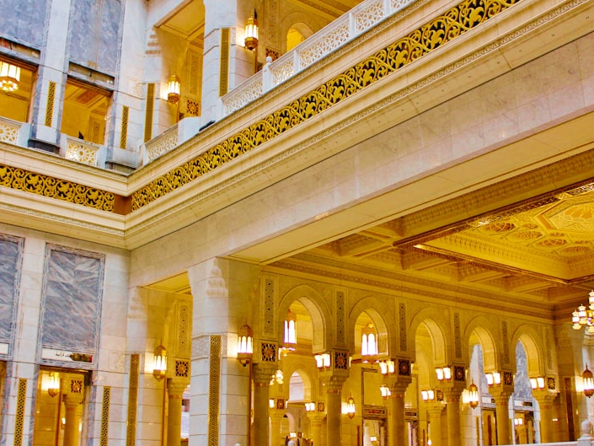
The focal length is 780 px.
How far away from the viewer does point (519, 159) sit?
6.85m

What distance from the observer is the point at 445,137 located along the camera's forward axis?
6921mm

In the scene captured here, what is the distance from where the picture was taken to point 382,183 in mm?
7444

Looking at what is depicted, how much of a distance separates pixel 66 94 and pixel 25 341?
18.2ft

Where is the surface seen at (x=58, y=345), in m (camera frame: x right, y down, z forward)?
(-3.20, 1.64, 10.52)

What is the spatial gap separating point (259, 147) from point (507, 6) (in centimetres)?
336

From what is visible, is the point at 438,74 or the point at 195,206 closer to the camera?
the point at 438,74

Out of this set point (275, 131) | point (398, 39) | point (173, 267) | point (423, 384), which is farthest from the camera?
point (423, 384)

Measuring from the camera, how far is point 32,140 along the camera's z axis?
10.7 meters

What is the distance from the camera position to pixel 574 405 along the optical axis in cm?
1372

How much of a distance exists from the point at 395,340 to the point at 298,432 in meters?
7.35

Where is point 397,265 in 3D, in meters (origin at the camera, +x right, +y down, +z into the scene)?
(1.60, 0.68, 12.42)

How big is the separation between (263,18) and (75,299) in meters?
4.67

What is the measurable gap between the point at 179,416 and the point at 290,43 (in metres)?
6.07

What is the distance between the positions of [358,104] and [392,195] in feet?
3.07

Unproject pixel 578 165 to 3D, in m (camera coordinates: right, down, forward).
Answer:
(2.97, -0.61, 8.24)

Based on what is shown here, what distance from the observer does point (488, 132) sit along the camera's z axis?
6537mm

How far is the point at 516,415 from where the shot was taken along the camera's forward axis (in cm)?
2037

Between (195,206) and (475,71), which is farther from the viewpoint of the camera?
(195,206)

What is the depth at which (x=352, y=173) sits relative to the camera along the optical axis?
785cm

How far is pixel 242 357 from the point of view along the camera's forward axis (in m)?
9.34

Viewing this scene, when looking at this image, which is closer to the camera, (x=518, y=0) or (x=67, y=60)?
(x=518, y=0)

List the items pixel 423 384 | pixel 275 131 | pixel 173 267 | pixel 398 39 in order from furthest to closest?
pixel 423 384, pixel 173 267, pixel 275 131, pixel 398 39
